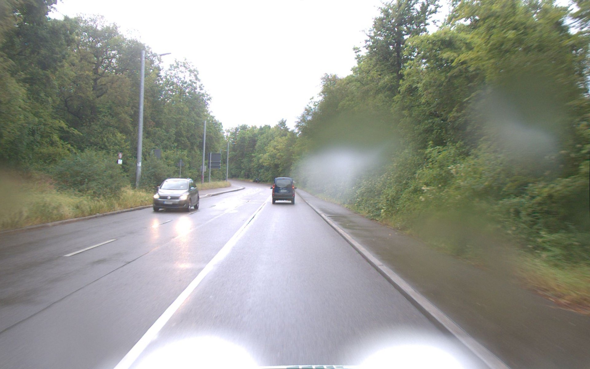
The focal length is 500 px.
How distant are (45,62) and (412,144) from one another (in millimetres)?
24564

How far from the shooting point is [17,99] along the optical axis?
13463mm

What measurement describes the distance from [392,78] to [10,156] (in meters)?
21.4

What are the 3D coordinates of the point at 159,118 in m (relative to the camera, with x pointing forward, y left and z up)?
(63.15, 17.87, 7.61)

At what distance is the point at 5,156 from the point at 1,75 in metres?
16.8

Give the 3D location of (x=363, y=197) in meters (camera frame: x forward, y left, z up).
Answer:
(23.80, -3.08, -0.71)

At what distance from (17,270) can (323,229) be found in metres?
9.53

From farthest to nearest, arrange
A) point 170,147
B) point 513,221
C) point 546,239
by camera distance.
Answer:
1. point 170,147
2. point 513,221
3. point 546,239

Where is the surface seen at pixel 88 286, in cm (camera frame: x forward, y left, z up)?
(710, 303, -143)

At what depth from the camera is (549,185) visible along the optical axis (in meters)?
8.48

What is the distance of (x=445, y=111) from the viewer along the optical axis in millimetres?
15335

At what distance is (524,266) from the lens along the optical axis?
303 inches

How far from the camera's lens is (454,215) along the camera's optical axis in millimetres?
11835

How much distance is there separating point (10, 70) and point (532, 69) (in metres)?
13.6

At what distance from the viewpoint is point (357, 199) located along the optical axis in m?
25.2

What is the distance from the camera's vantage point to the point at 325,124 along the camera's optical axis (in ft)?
149

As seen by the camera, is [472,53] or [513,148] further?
[472,53]

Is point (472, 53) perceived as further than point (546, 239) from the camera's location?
Yes

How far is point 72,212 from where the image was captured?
702 inches

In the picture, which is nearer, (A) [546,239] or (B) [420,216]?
(A) [546,239]

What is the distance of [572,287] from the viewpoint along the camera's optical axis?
6366 mm

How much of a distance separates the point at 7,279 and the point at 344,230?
9.24 m

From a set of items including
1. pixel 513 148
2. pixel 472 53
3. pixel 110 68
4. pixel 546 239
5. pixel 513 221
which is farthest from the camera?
pixel 110 68
